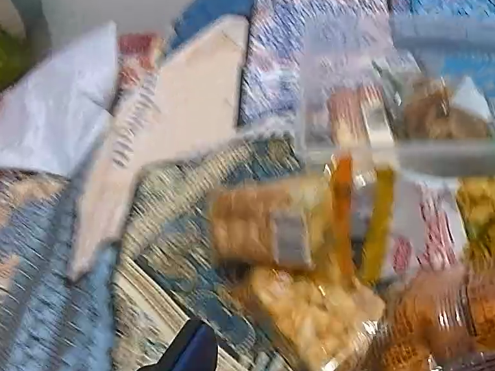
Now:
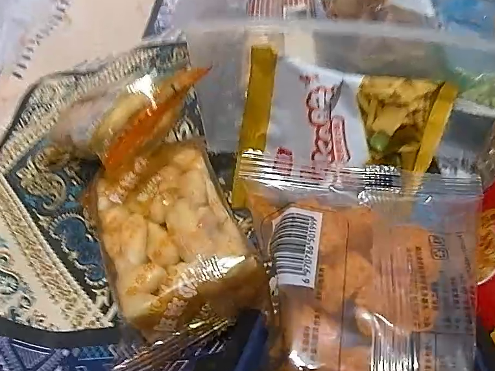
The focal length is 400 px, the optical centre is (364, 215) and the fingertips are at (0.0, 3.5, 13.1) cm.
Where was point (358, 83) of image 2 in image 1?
[456, 188]
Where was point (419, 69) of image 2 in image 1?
out of view
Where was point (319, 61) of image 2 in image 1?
[425, 172]
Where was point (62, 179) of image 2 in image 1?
[190, 262]
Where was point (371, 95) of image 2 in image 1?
[466, 195]
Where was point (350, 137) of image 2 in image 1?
[452, 226]
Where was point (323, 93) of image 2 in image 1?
[430, 195]
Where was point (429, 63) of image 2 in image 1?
out of view
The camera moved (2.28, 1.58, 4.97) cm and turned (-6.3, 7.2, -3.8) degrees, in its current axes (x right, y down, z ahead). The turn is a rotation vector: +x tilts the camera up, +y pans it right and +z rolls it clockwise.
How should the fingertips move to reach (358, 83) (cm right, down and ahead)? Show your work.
In image 1: (456, 188)
Lens distortion: small
Without the rotation = (456, 188) rotated by (6.3, -7.2, 3.8) degrees = (408, 149)
Shift in y = 149 - 83 = 66 px
Pixels from centre = 149 - 215 = -66 px
Depth = (focal length * move down - pixels from centre * move ahead) / shift = (400 * 1.58 - (-66) * 4.97) / 66 = (632 - (-328.02)) / 66 = 960.02 / 66 = 14.5 cm
Right of the camera ≈ -0.2 cm
Down from the camera ≈ -5.0 cm
Offset = (right, down, depth) - fingertips = (-0.2, -5.0, 14.5) - (0.0, 3.5, 13.1) = (-0.2, -8.5, 1.4) cm
Between the fingers? no
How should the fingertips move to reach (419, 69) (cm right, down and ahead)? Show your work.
In image 1: out of view, so can't triangulate
Depth ≈ 14.7 cm
Right of the camera ≈ 2.2 cm
Down from the camera ≈ -5.7 cm
Offset = (right, down, depth) - fingertips = (2.2, -5.7, 14.7) - (0.0, 3.5, 13.1) = (2.2, -9.2, 1.6) cm
Between the fingers? no
